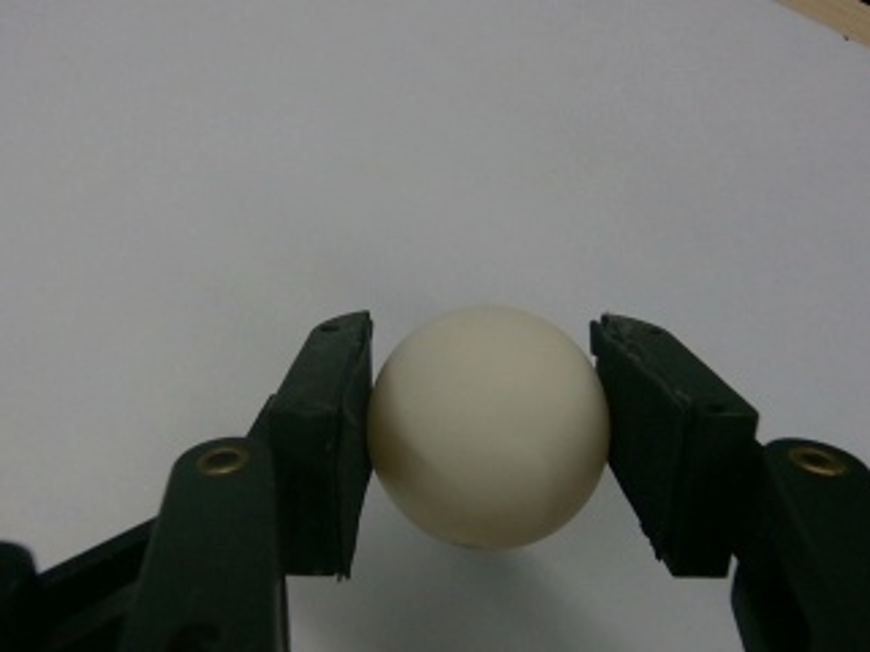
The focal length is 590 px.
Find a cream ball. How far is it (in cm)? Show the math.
Location: (488, 422)
Endpoints: (403, 514), (574, 343)
Size in the image = sqrt((574 - 403)^2 + (514 - 343)^2) = 242 px
Physical size: about 3.6 cm
Depth = focal length * physical size / size in the image = 590 * 3.6 / 242 = 8.8 cm
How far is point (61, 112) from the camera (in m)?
0.182
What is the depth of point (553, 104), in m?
0.214
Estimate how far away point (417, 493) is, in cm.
8.3
